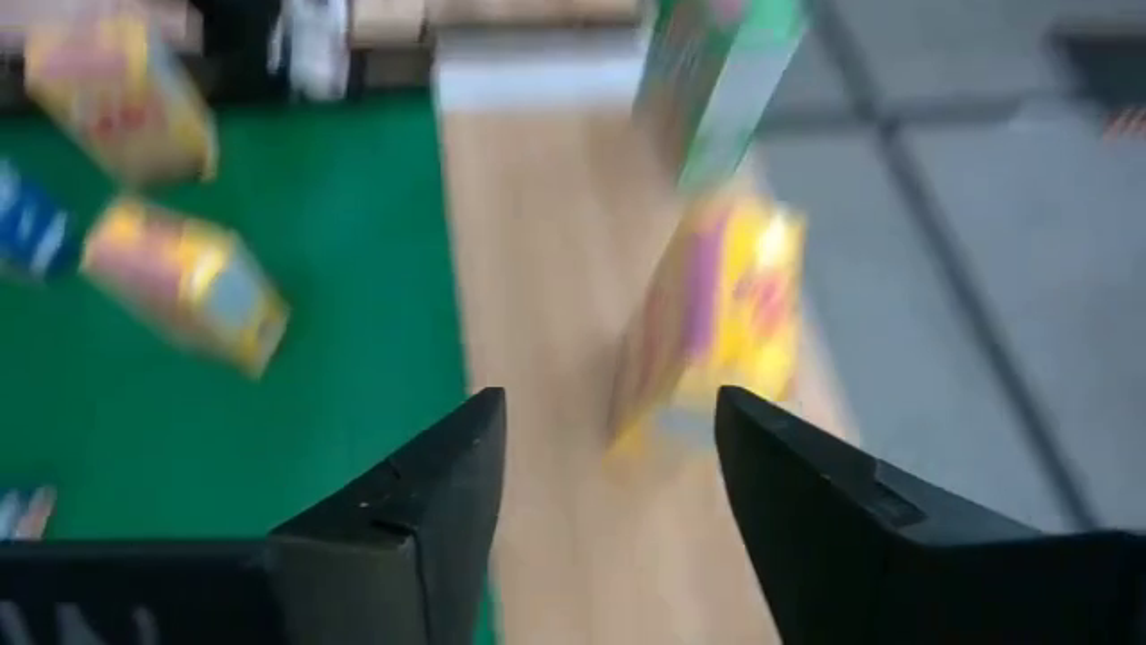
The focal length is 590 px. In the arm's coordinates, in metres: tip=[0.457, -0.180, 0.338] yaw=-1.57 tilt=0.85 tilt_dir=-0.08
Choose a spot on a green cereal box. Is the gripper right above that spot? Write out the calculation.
Green cereal box: pixel (726, 42)
Spot straight below the gripper: (554, 548)
Gap right in the image ≈ 0.066 m
Gap up in the image ≈ 0.204 m
Image right, in the arm's axes = (cos(yaw), sin(yaw)) = (cos(-1.57), sin(-1.57)) = (0.001, -1.000)
Image up, in the arm's axes = (-sin(yaw), cos(yaw)) = (1.000, 0.001)
Move = gap right · image right + gap up · image up = 0.066 · (0.001, -1.000) + 0.204 · (1.000, 0.001) = (0.204, -0.066) m
New position = tip + move = (0.457, -0.180) + (0.204, -0.066) = (0.661, -0.246) m
Distance to move = √(0.204² + (-0.066)²) = 0.214 m
Lined up (within 0.02 m)? 0.214 ≥ 0.02, so no
